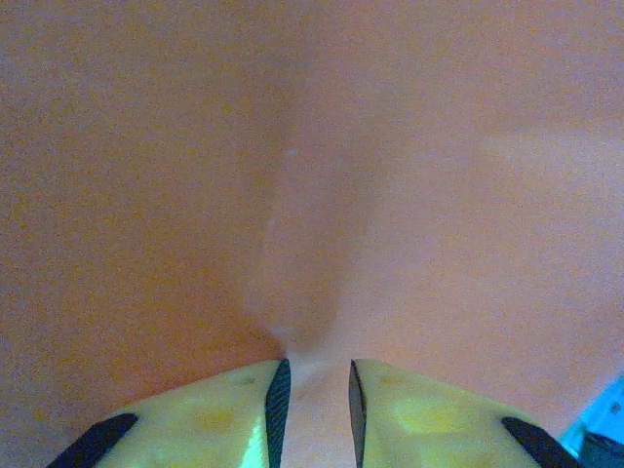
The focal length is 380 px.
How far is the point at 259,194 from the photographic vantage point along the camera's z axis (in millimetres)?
71

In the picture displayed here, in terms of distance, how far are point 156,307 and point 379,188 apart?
52 millimetres

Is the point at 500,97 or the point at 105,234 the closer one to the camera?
the point at 105,234

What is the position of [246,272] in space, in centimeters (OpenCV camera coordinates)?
(-1.3, 0.8, 7.7)

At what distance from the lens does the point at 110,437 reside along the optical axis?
59mm

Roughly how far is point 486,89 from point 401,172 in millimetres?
30

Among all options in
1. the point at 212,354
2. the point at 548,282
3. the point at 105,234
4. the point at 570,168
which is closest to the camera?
the point at 105,234

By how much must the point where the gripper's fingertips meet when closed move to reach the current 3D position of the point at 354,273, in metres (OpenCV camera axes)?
(0.009, -0.020, -0.001)

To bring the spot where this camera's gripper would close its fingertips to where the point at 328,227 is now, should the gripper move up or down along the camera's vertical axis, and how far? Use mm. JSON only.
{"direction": "up", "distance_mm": 31}

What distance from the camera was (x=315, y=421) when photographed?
0.371ft

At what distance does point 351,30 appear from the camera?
67 mm

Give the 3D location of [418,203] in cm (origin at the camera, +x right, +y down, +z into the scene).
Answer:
(2.7, -0.8, 9.5)

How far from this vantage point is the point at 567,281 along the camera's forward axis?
16.7cm

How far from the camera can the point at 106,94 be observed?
0.170 feet

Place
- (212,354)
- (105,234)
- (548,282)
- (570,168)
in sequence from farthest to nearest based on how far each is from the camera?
(548,282), (570,168), (212,354), (105,234)

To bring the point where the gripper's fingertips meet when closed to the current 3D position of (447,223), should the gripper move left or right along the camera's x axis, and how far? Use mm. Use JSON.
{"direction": "right", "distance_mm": 36}

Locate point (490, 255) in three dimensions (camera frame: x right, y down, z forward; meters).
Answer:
(0.057, 0.007, 0.122)

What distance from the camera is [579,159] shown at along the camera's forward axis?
13.3cm

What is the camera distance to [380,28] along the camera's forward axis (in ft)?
0.228

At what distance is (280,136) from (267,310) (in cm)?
3.8

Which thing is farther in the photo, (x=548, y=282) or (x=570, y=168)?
(x=548, y=282)

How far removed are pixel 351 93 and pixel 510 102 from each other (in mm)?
52

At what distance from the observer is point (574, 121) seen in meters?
0.120

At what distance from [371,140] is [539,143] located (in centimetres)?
6.7

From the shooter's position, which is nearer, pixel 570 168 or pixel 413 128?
pixel 413 128

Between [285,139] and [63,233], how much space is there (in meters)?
0.038

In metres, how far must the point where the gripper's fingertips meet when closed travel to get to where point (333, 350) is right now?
0.009
